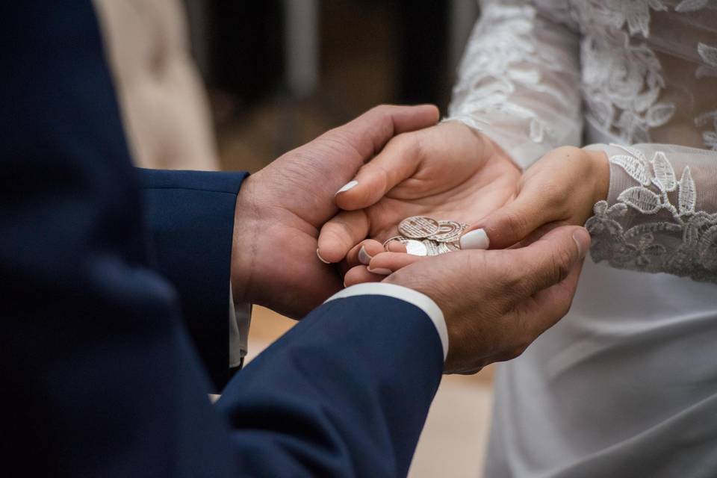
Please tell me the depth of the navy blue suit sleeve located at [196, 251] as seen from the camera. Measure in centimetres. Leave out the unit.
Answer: 66.4
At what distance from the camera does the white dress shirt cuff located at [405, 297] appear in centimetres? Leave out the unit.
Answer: 54.9
